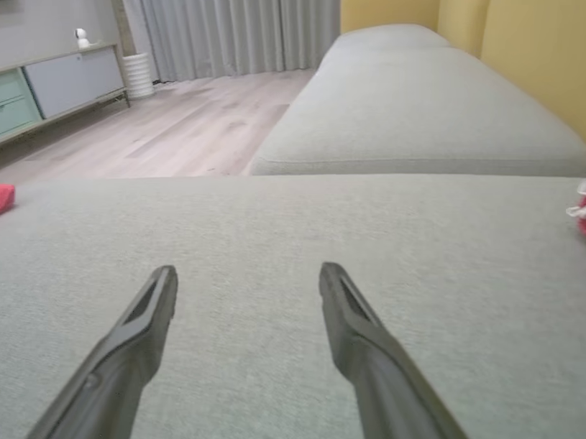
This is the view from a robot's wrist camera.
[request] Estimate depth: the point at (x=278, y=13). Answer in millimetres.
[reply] It's about 3453 millimetres away.
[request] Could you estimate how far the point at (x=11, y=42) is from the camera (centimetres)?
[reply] 217.0 centimetres, roughly.
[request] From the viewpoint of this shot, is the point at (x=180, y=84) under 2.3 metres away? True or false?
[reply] False.
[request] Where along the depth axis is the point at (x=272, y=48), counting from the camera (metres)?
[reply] It's roughly 3.608 metres from the lens.
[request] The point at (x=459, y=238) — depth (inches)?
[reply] I'd say 12.2 inches.
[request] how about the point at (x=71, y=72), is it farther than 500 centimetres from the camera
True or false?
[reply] False.
